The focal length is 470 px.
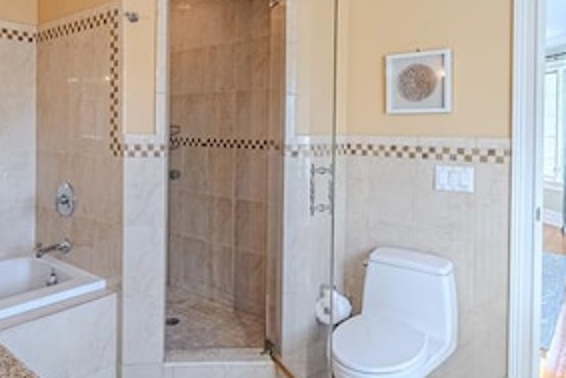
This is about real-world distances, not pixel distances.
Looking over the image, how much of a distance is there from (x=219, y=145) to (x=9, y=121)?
51.8 inches

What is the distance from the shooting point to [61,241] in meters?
2.52

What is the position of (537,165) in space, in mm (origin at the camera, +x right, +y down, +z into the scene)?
(1024, -125, 2105)

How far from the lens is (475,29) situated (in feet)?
6.95

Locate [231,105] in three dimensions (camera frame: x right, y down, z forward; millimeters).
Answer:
(-362, -572, 3012)

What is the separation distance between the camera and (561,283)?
4200mm

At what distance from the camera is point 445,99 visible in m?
2.21

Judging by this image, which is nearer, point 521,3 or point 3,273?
point 521,3

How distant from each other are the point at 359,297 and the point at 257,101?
1238mm

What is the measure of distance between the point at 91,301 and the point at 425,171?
5.48 ft

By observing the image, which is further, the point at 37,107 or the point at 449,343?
the point at 37,107

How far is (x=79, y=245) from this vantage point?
2.42 meters

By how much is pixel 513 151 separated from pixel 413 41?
66 cm

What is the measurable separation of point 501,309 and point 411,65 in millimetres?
1138

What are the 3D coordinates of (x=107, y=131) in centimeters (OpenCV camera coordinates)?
(-89, -30, 220)

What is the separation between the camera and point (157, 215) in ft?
7.23

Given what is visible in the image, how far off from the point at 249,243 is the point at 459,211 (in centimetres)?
129

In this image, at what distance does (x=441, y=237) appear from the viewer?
2316 millimetres

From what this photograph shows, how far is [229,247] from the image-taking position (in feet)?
10.4

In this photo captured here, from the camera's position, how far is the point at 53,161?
2531 millimetres
